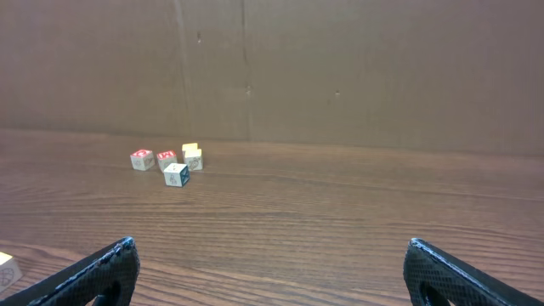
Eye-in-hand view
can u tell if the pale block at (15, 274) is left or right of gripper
Left
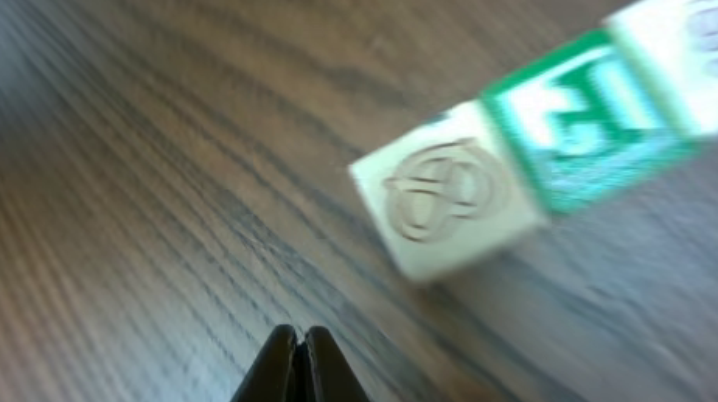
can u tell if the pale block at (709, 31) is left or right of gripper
Right
